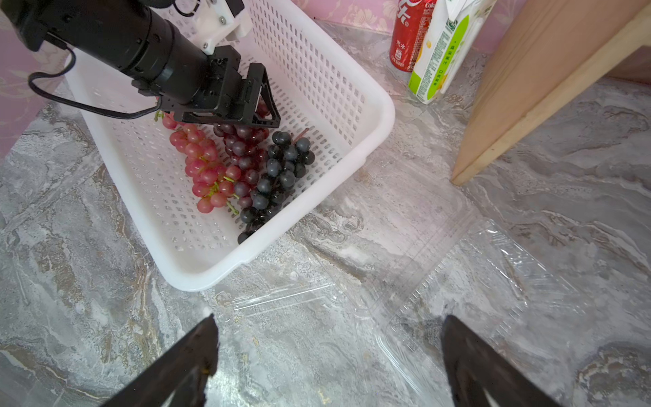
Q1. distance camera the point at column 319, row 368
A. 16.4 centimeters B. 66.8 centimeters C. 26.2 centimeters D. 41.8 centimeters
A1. C. 26.2 centimeters

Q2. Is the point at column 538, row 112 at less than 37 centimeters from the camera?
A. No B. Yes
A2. B. Yes

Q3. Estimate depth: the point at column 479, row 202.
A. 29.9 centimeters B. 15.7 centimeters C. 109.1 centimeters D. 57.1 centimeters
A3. A. 29.9 centimeters

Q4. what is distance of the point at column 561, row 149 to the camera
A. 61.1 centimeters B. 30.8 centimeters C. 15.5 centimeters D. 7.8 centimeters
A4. B. 30.8 centimeters

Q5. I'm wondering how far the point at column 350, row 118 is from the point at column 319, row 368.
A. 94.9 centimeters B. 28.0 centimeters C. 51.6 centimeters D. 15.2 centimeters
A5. B. 28.0 centimeters

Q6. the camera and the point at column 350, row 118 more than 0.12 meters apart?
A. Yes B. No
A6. A. Yes

